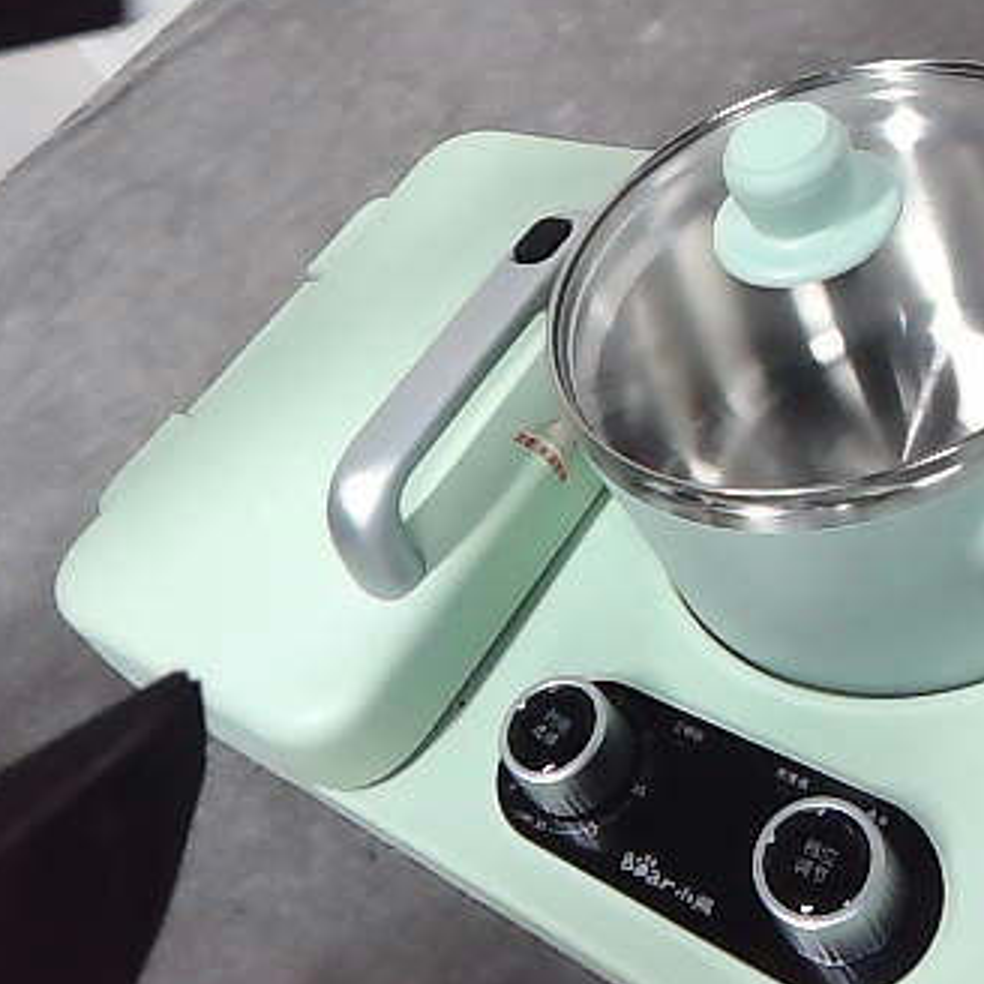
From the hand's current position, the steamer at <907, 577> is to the right.
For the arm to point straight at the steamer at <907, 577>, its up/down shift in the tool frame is 8.6 cm down.
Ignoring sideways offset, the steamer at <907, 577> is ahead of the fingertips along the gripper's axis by 17.8 cm.
